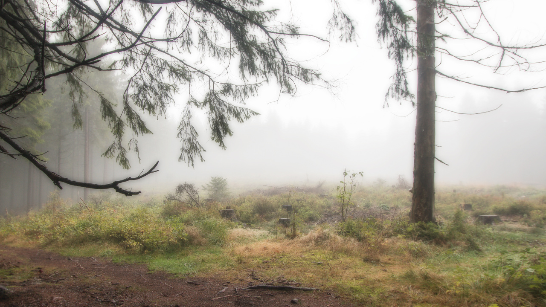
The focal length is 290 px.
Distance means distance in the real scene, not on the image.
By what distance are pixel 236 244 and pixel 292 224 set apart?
1.85 m

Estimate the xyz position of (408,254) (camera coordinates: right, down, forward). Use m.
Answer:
(2.49, 1.94, 5.68)

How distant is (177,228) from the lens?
6.86 meters

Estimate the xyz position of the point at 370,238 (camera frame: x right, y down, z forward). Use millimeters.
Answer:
(1983, 1829, 6276)

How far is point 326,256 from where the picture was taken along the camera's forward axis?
5.73 metres

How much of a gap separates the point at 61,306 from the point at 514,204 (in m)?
13.4

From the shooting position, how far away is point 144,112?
451 cm

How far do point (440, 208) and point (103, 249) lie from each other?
1188cm

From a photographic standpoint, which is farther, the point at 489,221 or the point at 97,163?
the point at 97,163

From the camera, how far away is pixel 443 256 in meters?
5.70

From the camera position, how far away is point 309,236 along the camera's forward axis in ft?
22.1

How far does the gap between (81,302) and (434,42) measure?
5.47m

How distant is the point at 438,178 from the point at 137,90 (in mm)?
54078

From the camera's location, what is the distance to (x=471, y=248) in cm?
616

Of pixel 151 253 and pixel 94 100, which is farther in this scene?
pixel 94 100

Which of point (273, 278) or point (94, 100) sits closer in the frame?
point (273, 278)

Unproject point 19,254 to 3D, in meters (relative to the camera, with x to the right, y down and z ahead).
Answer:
(-5.84, 2.32, 5.81)

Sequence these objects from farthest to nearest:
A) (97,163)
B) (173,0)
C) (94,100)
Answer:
1. (97,163)
2. (94,100)
3. (173,0)

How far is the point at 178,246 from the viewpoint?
6469 millimetres

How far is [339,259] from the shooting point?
18.1ft

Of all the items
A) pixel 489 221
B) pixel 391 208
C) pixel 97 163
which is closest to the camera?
pixel 489 221

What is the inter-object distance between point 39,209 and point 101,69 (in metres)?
20.3

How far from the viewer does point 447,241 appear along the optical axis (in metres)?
6.58
